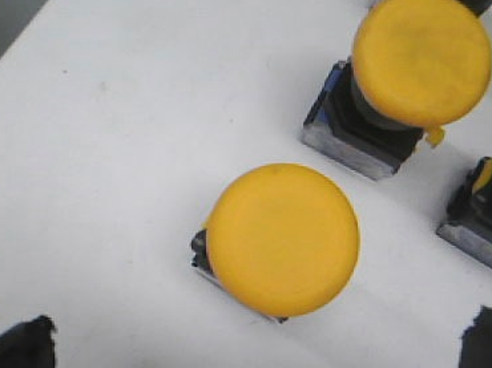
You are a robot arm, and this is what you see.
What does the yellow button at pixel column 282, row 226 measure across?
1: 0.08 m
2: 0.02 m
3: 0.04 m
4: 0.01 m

3

